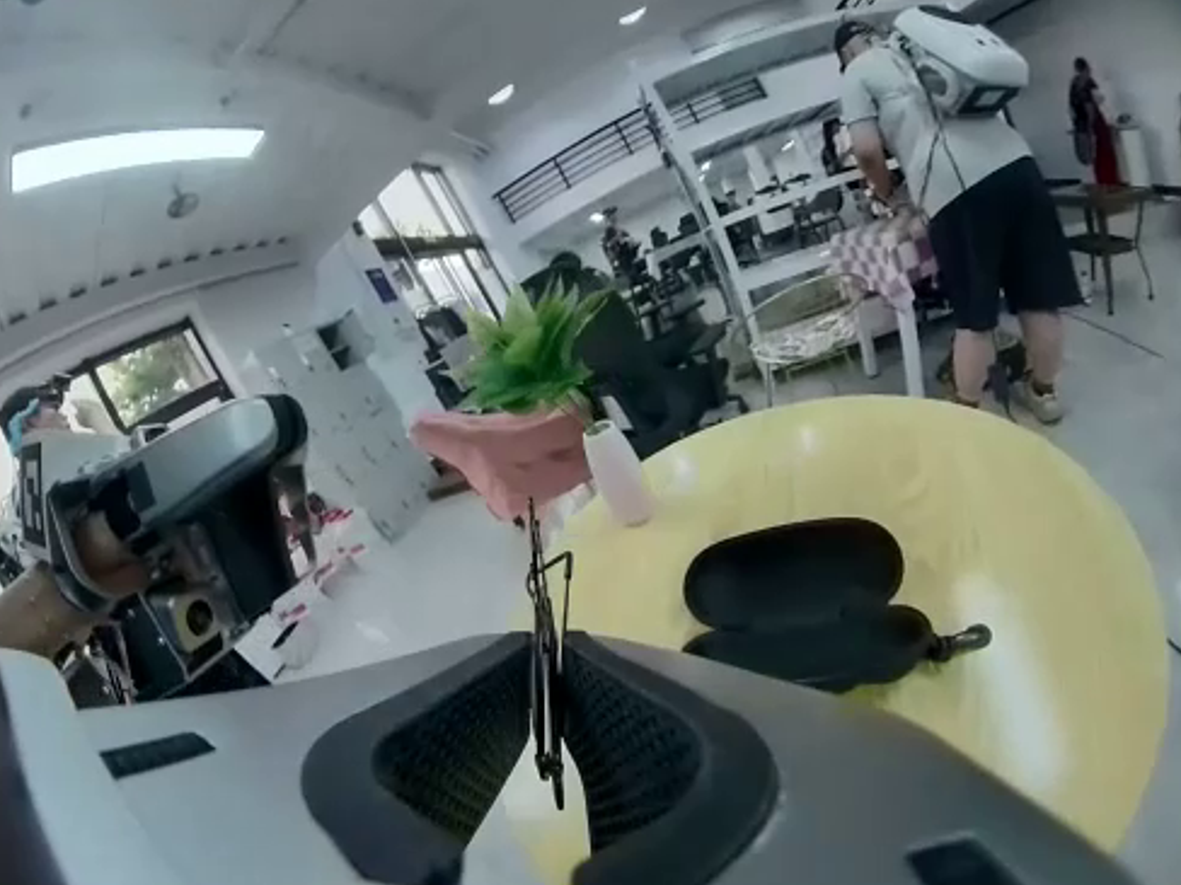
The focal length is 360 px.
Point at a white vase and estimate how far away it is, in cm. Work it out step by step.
Pixel: (611, 458)
Endpoints: (599, 420), (634, 524)
Size in the image = √((634 − 599)² + (524 − 420)²) = 110 px
True size ≈ 12.9 cm
Depth = focal length × true size / size in the image = 360 × 12.9 / 110 = 42.2 cm
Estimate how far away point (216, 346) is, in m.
2.279
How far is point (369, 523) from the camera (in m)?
2.621
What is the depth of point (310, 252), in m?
3.019
